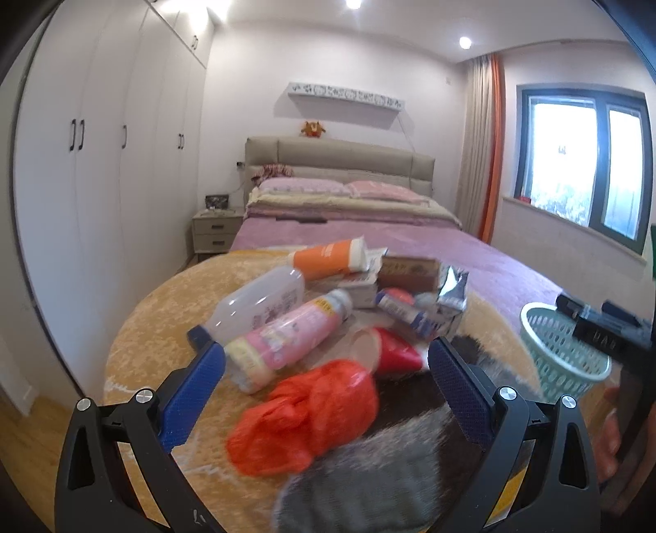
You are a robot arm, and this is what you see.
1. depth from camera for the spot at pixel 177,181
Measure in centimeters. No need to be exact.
167
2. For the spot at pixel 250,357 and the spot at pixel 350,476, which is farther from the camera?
spot at pixel 250,357
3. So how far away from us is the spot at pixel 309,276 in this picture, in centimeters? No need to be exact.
38
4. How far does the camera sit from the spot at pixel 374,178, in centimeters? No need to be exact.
230
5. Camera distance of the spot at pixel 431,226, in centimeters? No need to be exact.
190
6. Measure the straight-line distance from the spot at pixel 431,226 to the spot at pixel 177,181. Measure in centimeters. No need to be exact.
209
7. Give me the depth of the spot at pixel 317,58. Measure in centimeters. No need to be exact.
188
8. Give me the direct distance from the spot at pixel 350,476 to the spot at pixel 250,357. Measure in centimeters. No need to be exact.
13
